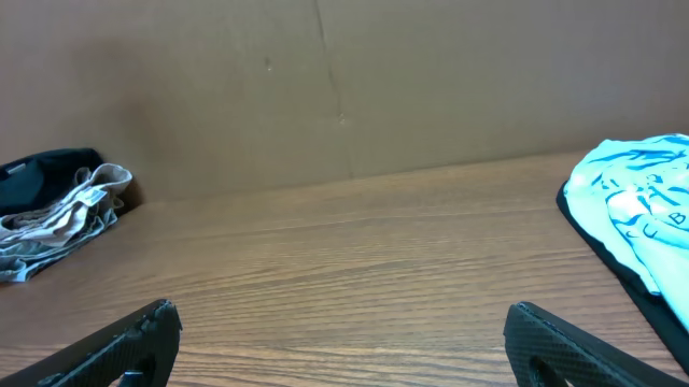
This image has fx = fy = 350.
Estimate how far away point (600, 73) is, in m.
0.508
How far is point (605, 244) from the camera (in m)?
0.337
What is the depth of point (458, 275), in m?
0.363
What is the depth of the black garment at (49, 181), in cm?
62.1
